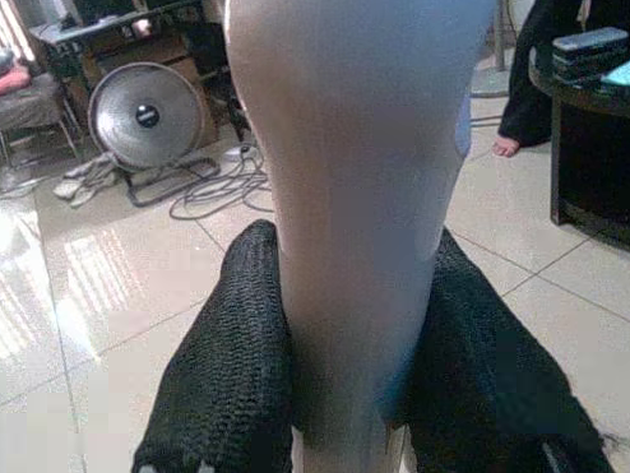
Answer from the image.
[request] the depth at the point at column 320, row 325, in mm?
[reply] Maybe 65 mm.
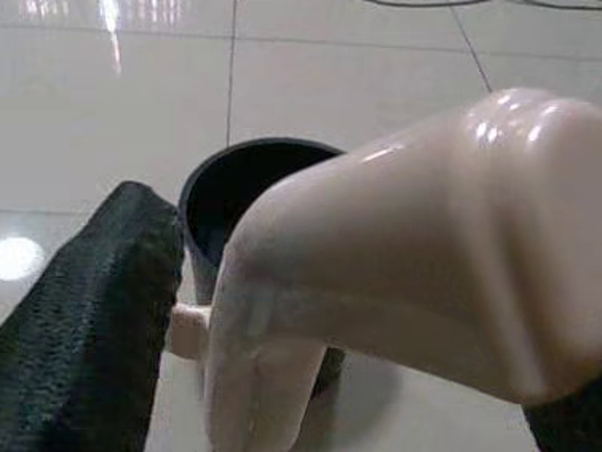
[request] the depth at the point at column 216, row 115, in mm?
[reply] Maybe 1147 mm.
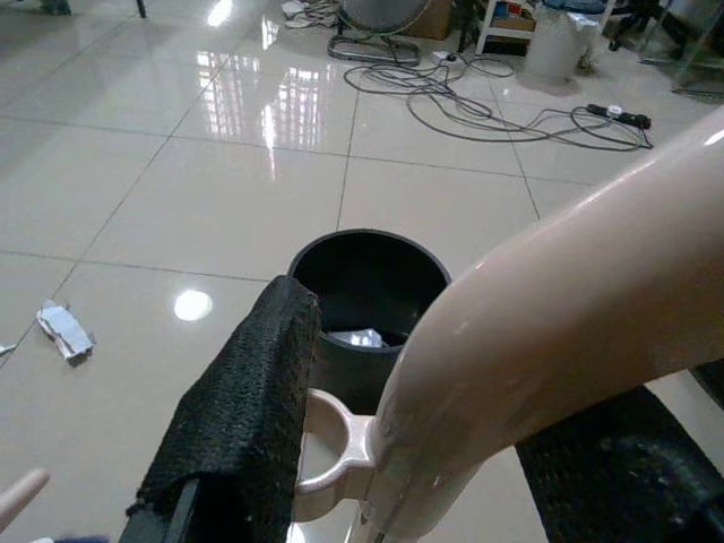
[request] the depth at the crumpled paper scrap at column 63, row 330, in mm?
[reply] Maybe 826 mm.
